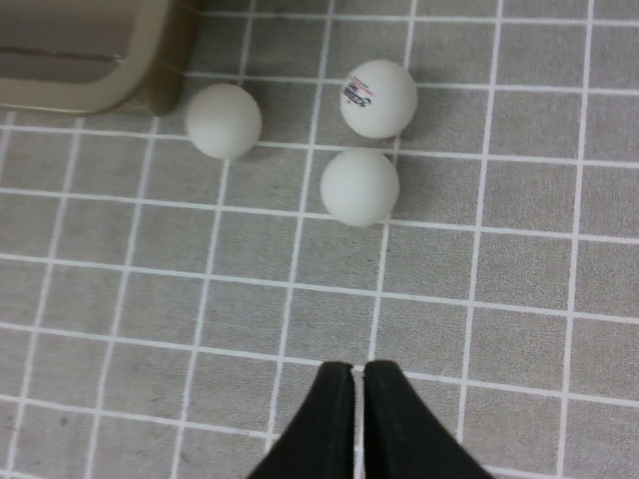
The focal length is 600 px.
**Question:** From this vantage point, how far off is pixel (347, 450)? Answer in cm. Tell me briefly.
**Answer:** Seen from the camera, pixel (347, 450) lies at a depth of 8.7 cm.

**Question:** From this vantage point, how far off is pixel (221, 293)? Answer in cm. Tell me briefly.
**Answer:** Seen from the camera, pixel (221, 293) lies at a depth of 34.1 cm.

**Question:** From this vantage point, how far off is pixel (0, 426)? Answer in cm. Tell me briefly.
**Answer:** Seen from the camera, pixel (0, 426) lies at a depth of 35.2 cm.

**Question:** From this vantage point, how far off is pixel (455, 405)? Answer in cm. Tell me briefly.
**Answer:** Seen from the camera, pixel (455, 405) lies at a depth of 30.7 cm.

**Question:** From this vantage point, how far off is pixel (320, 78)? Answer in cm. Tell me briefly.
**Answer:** Seen from the camera, pixel (320, 78) lies at a depth of 35.5 cm.

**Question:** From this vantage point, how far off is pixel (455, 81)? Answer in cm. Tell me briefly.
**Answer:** Seen from the camera, pixel (455, 81) lies at a depth of 33.9 cm.

